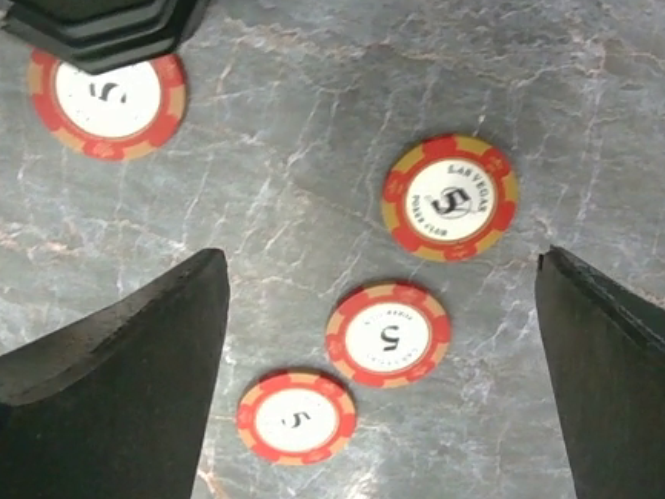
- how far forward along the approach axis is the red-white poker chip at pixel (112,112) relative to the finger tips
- about 4.4 centimetres
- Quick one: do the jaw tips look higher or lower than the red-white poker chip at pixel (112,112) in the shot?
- lower
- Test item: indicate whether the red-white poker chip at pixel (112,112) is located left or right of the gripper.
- left
